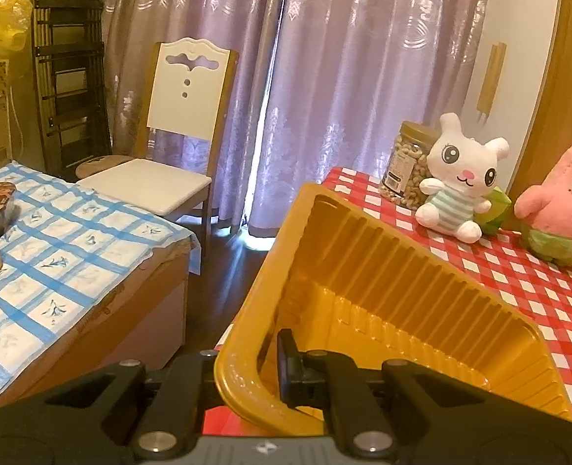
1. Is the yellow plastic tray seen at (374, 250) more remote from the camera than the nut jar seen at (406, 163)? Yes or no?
no
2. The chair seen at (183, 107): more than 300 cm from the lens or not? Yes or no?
no
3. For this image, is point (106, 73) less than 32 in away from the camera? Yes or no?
no
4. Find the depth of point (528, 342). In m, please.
0.268
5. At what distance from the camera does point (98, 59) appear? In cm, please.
170.3
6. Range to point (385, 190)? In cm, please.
63.0
